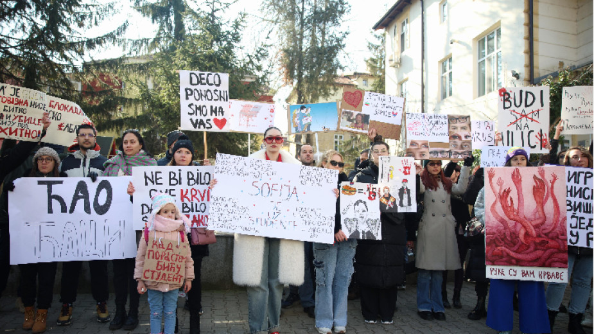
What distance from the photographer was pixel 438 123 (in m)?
7.18

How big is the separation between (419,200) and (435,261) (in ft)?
2.67

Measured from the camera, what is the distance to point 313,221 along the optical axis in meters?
4.96

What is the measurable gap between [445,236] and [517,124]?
2363mm

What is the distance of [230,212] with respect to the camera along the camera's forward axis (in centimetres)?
481

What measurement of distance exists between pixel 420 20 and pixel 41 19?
16.0 metres

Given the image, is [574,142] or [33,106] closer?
[33,106]

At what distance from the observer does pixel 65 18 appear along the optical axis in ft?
51.1

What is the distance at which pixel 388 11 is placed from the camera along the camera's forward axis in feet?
80.0

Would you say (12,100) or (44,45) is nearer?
(12,100)

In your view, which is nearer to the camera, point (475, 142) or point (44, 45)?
point (475, 142)

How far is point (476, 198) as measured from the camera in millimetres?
5430

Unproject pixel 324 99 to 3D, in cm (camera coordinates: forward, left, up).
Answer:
(2834, -175, 425)

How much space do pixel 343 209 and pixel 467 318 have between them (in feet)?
7.40

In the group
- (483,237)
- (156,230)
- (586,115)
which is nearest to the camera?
(156,230)

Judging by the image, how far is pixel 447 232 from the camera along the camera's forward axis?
5.88 m

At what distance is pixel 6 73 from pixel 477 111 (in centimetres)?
1545

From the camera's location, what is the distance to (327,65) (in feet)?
83.7

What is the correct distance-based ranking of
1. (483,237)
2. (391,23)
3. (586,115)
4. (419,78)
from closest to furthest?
(483,237), (586,115), (419,78), (391,23)

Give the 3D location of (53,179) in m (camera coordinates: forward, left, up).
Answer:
(5.09, 2.77, -0.14)

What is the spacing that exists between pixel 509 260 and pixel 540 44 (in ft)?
36.4

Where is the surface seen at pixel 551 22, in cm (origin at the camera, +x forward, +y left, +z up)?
(1341, -764, 434)

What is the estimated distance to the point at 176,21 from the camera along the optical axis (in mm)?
26312
